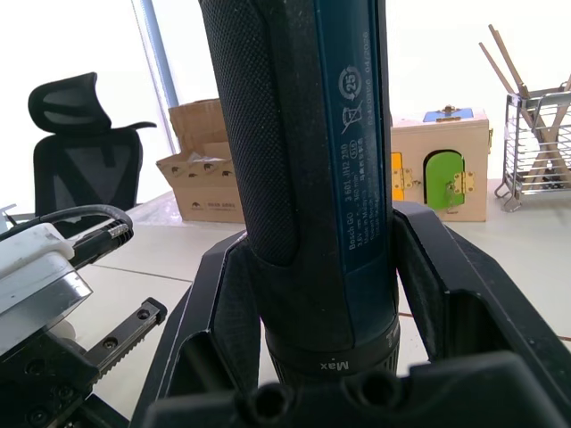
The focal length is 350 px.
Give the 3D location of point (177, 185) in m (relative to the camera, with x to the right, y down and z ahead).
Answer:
(-0.201, -0.048, 0.640)

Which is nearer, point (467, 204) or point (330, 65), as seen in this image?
point (330, 65)

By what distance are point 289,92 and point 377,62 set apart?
0.018 metres

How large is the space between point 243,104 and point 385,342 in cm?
6.5

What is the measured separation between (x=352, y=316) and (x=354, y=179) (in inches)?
1.24

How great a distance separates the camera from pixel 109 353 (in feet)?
0.529

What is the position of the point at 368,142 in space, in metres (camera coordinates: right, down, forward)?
(0.016, -0.013, 0.068)

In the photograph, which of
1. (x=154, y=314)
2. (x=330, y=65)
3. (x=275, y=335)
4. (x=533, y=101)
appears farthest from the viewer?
(x=533, y=101)

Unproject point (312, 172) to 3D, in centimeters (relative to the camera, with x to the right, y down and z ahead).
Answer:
(0.5, -0.7, 6.6)

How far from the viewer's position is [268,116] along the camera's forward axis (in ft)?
0.209

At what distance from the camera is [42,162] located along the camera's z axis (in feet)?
3.508

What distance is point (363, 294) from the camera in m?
0.078

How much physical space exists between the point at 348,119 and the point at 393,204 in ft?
0.107

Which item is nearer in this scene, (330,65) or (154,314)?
(330,65)

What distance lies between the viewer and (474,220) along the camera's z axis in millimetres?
460

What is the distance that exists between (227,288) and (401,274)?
42mm

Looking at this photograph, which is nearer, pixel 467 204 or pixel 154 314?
pixel 154 314

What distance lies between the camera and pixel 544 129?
0.421 m

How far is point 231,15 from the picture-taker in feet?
0.199

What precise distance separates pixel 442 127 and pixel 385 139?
16.14 inches

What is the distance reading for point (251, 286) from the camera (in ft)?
0.282

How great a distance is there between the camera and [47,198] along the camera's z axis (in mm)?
1071

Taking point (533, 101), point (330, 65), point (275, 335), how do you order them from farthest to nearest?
point (533, 101)
point (275, 335)
point (330, 65)
